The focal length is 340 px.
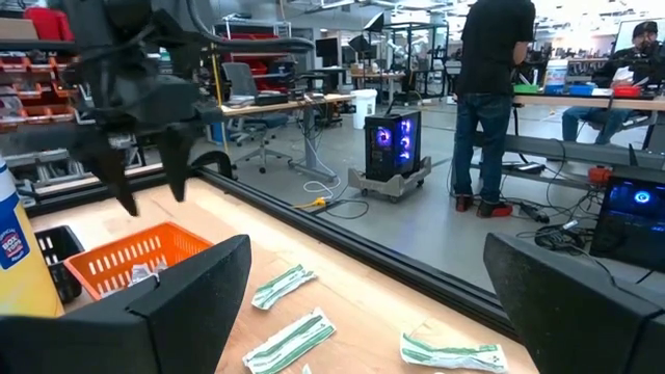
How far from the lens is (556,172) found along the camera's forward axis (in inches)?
79.72

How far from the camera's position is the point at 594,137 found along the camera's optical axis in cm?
208.5

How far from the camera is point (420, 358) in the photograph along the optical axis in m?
0.269

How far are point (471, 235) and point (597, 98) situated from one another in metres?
0.840

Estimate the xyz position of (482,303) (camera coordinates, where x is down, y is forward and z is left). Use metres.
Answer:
(0.110, 0.319, -0.143)

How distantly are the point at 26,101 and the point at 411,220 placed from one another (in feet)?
6.980

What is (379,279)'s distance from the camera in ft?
1.264

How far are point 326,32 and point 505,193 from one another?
10.101ft

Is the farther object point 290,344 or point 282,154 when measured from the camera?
point 282,154

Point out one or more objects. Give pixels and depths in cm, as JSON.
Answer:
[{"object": "person", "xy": [496, 99], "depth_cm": 173.1}]

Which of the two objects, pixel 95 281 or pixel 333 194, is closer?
pixel 95 281

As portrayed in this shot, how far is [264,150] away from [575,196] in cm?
246.6

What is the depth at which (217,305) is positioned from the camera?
83mm

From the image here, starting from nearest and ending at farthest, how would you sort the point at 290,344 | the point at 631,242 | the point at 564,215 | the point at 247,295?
1. the point at 290,344
2. the point at 247,295
3. the point at 631,242
4. the point at 564,215

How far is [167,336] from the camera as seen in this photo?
0.064 meters

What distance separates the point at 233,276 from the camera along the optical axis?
0.092 m

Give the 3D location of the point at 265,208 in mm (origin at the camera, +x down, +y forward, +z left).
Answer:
(34, 576, 115)

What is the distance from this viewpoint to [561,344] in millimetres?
75
